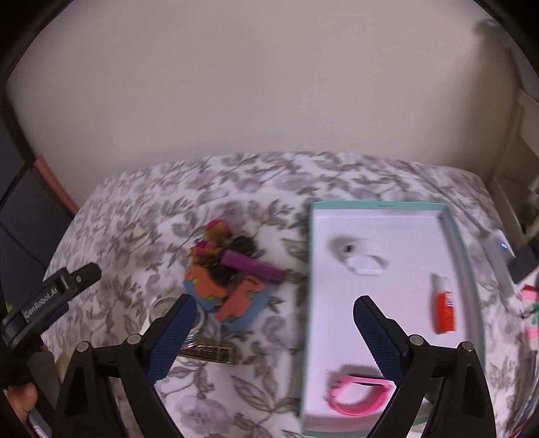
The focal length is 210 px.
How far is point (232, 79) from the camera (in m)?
0.326
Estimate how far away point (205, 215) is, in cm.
35.9
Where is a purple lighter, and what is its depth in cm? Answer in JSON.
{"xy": [232, 259], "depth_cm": 25.7}
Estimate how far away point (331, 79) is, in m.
0.291
